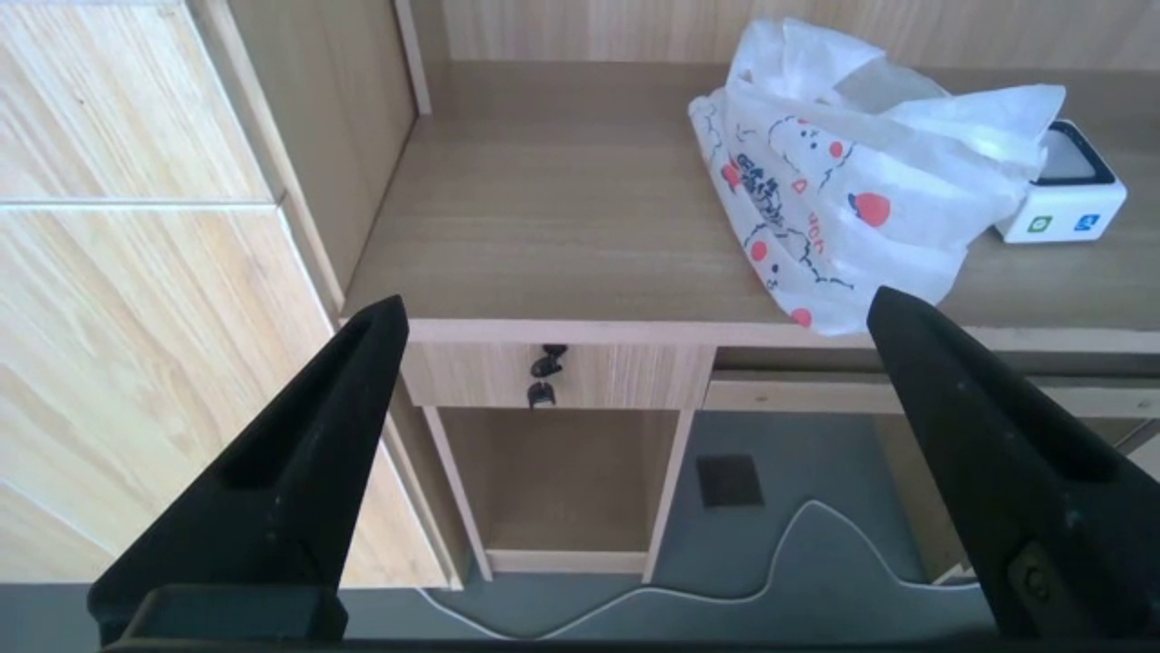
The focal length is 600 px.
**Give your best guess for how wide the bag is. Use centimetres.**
24.1 cm

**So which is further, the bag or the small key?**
the small key

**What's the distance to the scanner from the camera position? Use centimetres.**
51.0 cm

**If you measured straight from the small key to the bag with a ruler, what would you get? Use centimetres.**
25.9 cm

